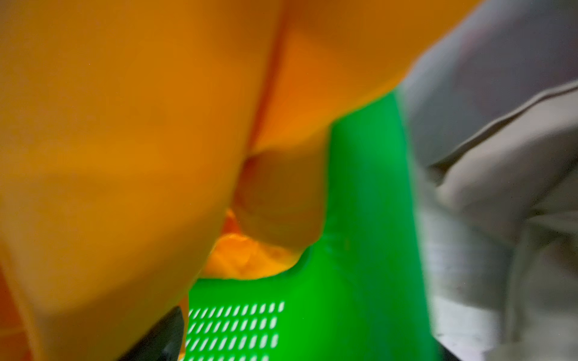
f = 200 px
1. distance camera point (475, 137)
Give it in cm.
12.4 centimeters.
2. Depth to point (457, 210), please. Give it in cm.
13.1 centimeters.
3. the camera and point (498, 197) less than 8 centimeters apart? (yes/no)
No.
